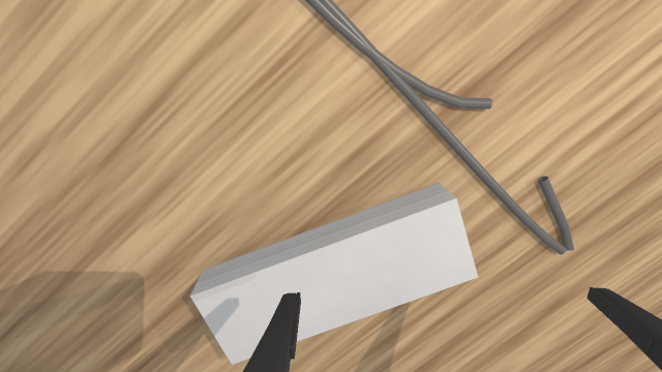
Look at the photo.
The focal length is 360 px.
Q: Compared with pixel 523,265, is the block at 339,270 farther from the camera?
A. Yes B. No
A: B
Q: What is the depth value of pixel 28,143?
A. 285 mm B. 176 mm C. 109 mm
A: B
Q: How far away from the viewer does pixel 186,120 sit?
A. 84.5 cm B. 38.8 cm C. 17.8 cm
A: C
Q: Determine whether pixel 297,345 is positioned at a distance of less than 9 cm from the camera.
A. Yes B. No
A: B
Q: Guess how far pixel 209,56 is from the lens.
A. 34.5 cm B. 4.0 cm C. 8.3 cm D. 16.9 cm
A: D
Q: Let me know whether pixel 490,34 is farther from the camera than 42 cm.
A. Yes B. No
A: B
